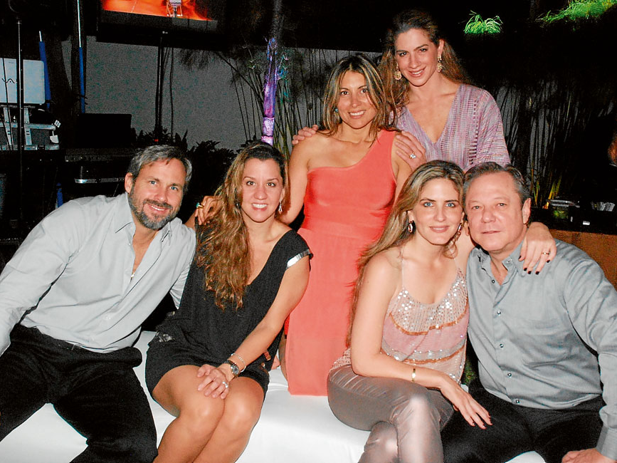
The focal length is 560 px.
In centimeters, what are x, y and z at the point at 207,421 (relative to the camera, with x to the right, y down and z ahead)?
(-33, 62, 184)

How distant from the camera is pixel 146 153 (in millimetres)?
2136

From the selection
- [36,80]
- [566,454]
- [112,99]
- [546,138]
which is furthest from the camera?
[112,99]

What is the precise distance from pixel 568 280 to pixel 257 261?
1.12m

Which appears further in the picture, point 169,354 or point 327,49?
point 327,49

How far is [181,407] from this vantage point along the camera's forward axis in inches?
74.5

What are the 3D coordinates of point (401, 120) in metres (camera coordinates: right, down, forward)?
(0.43, -0.52, 2.63)

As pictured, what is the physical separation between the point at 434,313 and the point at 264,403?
2.48 feet

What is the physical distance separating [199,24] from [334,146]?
3.30 m

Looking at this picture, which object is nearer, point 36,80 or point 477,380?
point 477,380

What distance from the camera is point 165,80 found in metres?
6.67

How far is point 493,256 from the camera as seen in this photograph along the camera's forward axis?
6.53 ft

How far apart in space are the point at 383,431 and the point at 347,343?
488mm

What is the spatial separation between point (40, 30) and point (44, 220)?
141 inches

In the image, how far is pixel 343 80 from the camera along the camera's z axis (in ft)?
7.80

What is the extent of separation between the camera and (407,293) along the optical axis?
6.40ft

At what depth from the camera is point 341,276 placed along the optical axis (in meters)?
2.40

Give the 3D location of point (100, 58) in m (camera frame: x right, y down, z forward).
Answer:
(-2.46, -2.04, 6.64)

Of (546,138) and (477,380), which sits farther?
(546,138)

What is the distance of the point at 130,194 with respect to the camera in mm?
2145

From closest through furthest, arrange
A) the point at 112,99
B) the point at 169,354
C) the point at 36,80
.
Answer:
the point at 169,354
the point at 36,80
the point at 112,99

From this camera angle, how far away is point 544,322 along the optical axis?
75.3 inches

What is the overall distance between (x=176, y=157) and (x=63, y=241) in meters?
0.52
